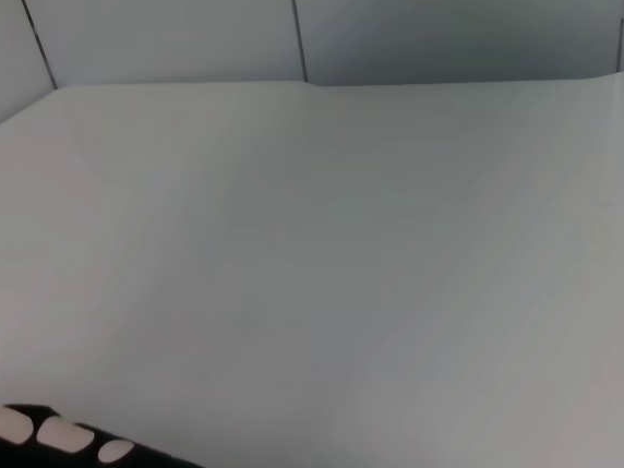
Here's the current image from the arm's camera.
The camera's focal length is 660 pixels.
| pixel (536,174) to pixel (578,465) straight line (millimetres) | 317 |
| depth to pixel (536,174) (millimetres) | 600 |
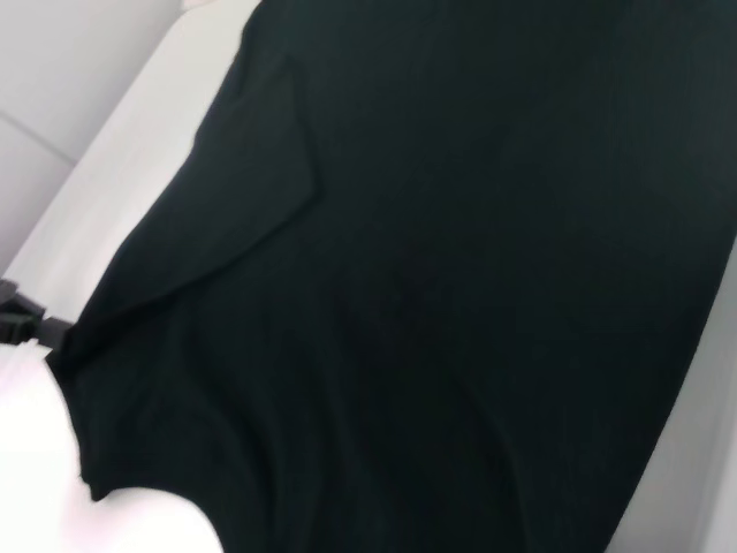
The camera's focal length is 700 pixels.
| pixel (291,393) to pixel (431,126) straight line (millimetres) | 166 |
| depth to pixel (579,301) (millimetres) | 278 |
